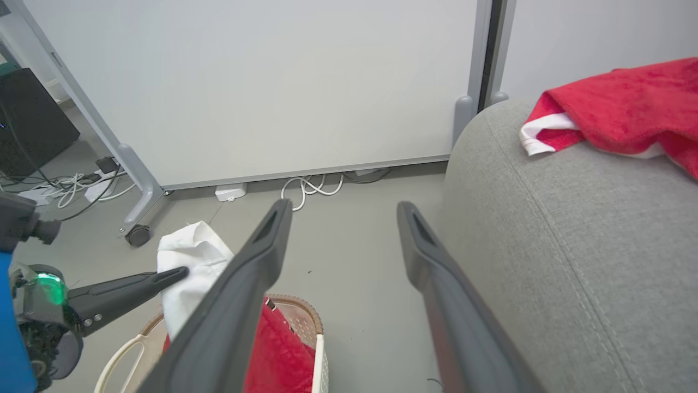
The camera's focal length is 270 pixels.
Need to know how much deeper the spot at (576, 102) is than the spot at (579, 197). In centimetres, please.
about 3.7 cm
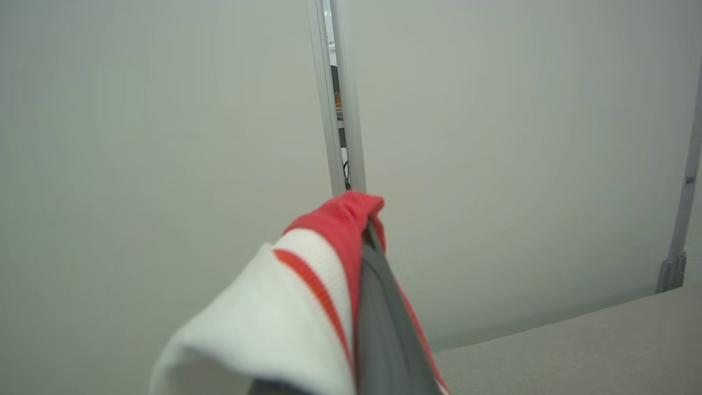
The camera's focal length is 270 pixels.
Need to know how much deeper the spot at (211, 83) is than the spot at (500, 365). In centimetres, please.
about 10.5 cm
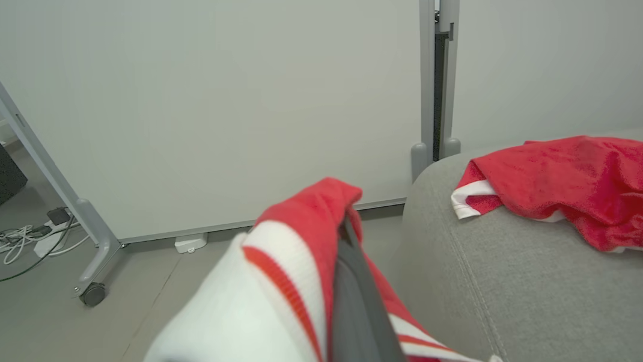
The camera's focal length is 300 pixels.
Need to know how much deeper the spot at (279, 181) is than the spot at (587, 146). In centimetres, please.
about 51.2 cm
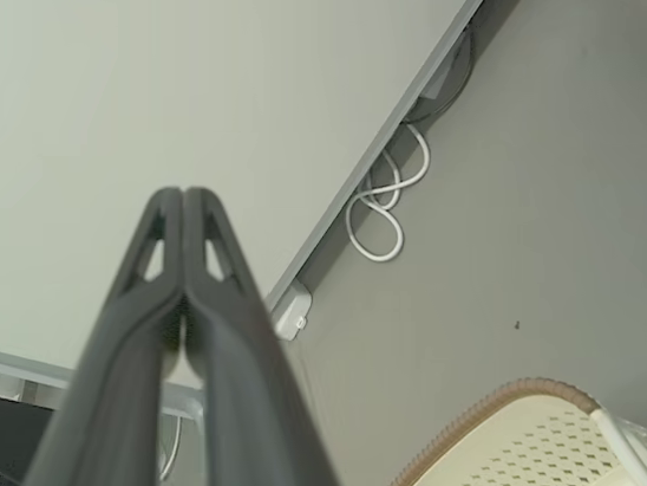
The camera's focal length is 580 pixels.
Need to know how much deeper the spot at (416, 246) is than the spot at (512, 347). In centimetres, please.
about 16.3 cm
